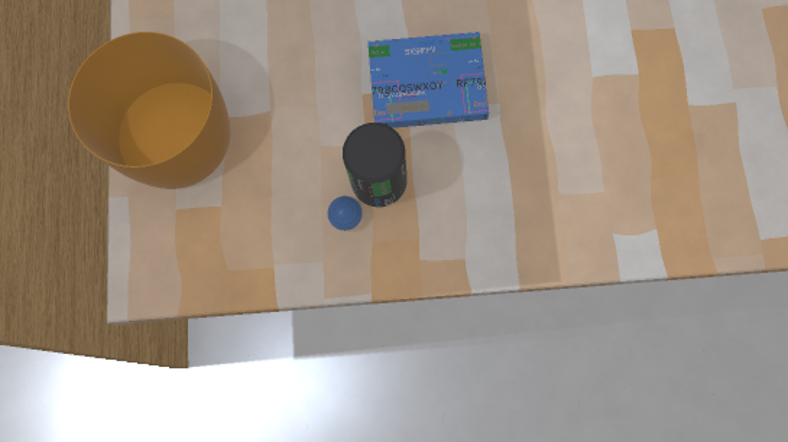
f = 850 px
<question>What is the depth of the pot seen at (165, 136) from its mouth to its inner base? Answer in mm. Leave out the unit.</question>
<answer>125</answer>
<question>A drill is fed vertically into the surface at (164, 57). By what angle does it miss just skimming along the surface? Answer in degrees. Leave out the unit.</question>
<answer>3</answer>
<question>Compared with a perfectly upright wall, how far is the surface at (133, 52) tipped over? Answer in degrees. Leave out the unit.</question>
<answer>1</answer>
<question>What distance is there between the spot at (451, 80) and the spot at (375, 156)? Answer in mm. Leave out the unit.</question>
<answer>178</answer>
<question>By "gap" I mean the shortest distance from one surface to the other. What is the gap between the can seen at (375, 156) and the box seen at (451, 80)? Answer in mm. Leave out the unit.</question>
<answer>30</answer>
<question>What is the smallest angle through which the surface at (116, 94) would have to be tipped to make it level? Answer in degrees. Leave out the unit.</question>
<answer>84</answer>
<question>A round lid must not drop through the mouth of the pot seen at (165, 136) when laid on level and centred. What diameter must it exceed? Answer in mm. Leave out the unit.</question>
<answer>148</answer>
